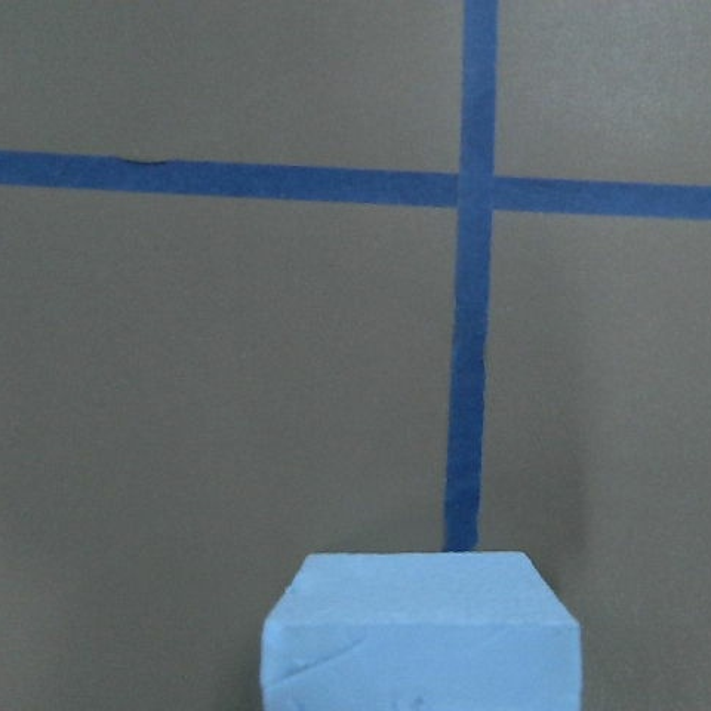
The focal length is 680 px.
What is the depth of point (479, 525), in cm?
19.1
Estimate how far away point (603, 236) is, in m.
0.197
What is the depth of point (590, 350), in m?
0.195
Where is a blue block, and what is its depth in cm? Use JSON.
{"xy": [405, 630], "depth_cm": 12.6}
